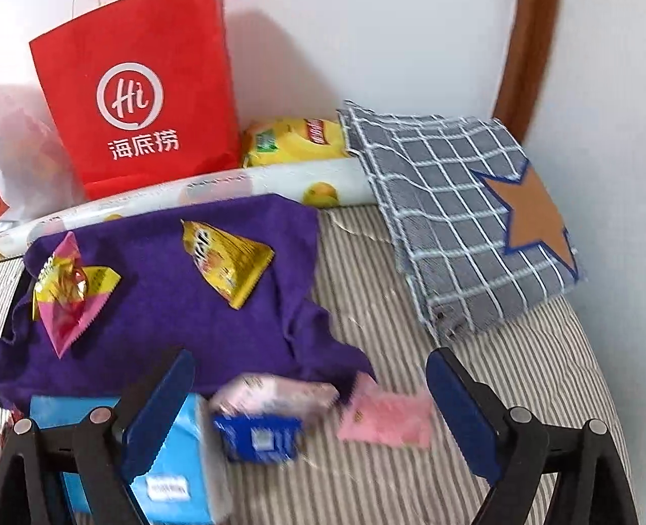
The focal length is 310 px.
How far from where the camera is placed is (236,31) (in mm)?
329

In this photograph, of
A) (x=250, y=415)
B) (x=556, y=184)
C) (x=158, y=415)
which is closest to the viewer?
(x=158, y=415)

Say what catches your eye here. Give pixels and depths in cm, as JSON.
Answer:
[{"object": "blurred pink wrapper", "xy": [387, 419], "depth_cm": 20.1}, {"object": "chip bag", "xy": [295, 140], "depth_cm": 39.1}, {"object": "blue-white pack", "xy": [264, 435], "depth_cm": 17.3}, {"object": "printed roll", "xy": [264, 183], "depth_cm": 33.4}, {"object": "checked pillow", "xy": [461, 211], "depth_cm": 33.0}]

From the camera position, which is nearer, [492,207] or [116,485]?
[116,485]

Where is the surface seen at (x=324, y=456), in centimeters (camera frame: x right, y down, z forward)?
(0.2, 14.4, 20.0)

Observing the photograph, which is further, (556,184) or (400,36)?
(556,184)

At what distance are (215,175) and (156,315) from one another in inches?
6.58

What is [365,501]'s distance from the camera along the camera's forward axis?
176mm

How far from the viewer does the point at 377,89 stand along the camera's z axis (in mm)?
436

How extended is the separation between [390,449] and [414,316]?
0.421 ft

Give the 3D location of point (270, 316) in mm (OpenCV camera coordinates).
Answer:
(-45, 46, 262)

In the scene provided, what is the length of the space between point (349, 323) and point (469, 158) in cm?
28.4

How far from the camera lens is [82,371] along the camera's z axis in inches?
8.47

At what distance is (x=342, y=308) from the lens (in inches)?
11.38

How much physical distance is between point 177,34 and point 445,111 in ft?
1.460

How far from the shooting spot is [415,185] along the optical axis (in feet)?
1.053

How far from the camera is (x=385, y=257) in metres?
0.333

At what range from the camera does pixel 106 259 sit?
0.296 meters
